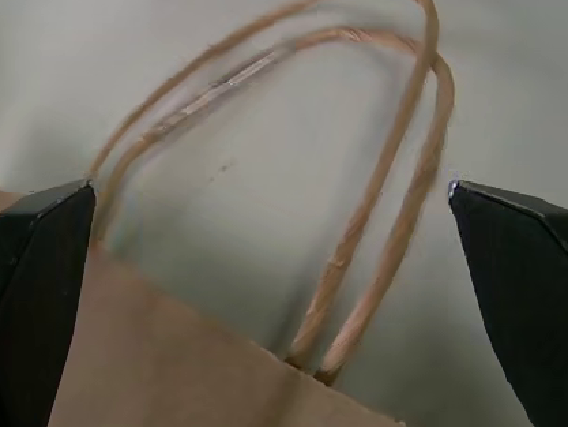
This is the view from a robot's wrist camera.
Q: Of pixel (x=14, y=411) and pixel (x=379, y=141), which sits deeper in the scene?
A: pixel (x=379, y=141)
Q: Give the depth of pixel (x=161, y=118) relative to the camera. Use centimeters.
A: 15.1
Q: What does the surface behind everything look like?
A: A plain, pale grey surface
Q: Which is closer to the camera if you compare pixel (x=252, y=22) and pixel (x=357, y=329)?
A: pixel (x=357, y=329)
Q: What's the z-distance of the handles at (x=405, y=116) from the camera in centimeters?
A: 12.8
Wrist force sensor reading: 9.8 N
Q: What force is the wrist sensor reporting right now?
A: The wrist force sensor is reporting 9.8 N.
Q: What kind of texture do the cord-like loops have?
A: Twisted, like rolled paper
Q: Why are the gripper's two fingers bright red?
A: The gripper's fingers aren't red; they are black.
